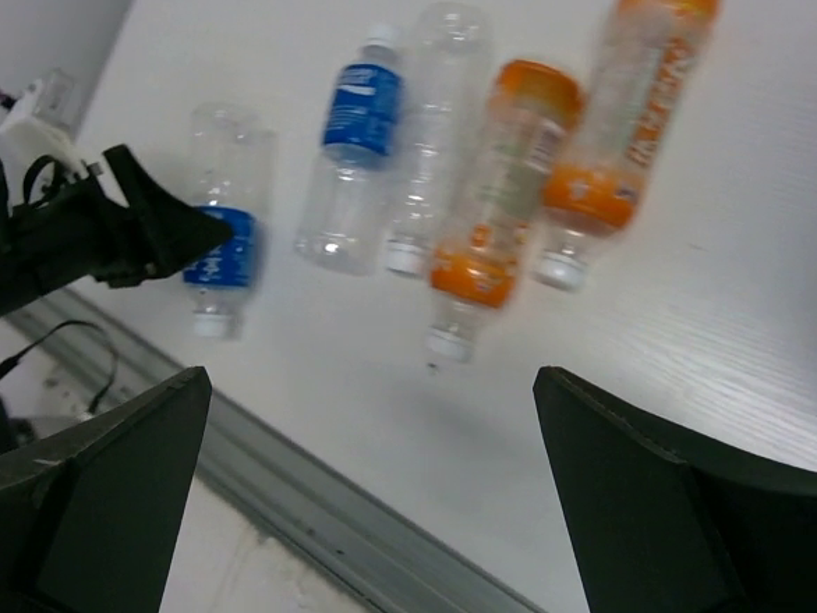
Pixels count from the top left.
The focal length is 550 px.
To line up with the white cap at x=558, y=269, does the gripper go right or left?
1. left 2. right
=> 2. right
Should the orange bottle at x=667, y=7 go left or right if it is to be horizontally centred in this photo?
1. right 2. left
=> 2. left
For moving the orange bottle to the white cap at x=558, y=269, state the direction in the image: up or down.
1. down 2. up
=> 1. down
